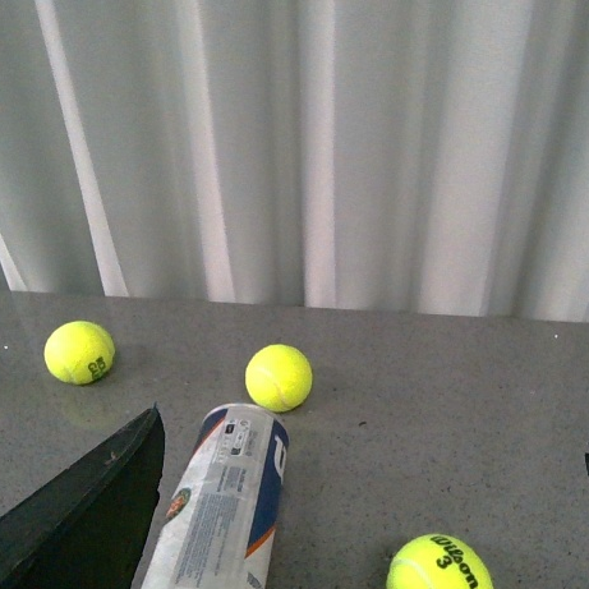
Relative to the jaws and in their own frame, the yellow ball @ (437, 575) is 59 millimeters to the right, 220 millimeters down and 109 millimeters forward.
The in-plane displacement between the gripper axis and the can @ (214, 548) amounts to 77 millimeters to the left and 211 millimeters down.
The approach-axis offset between the TCP and the can @ (214, 548) is 120 millimeters.
